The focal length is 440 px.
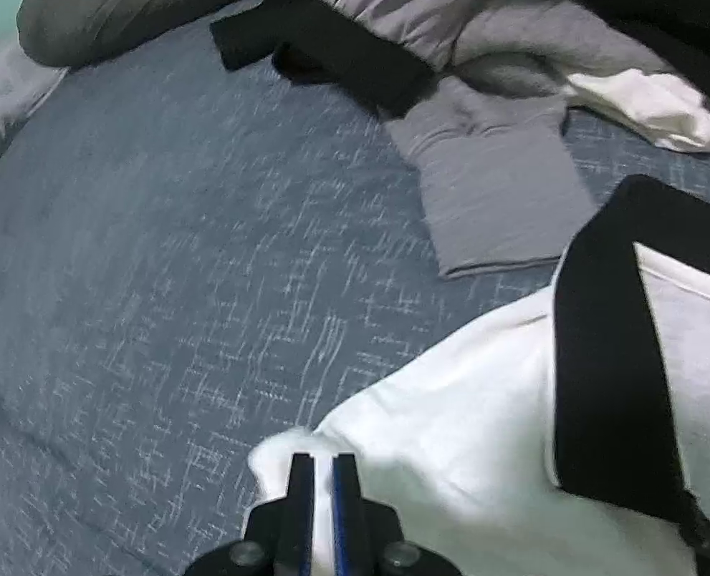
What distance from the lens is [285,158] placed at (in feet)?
0.862

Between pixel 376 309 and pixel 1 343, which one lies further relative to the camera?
pixel 1 343

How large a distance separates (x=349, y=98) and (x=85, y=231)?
243 millimetres

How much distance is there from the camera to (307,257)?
0.212 meters

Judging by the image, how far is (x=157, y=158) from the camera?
0.335 metres

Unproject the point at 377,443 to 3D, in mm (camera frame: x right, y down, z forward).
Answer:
(8, 53, 146)

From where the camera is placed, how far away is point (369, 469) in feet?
0.465

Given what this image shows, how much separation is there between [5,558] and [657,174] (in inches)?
18.07

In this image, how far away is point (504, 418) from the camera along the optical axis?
0.139 metres

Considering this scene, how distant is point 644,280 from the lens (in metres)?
0.138

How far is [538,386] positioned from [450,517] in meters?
0.054

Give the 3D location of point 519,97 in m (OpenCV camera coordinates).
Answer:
(0.088, -0.105, 0.211)

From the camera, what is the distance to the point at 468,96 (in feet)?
0.699

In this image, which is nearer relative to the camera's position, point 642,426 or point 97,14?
point 642,426

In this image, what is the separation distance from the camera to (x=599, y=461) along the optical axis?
0.119m

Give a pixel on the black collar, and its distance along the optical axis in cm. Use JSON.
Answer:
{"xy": [609, 365], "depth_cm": 12.9}

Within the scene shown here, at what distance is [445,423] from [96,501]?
0.188 metres

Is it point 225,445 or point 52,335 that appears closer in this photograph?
point 225,445
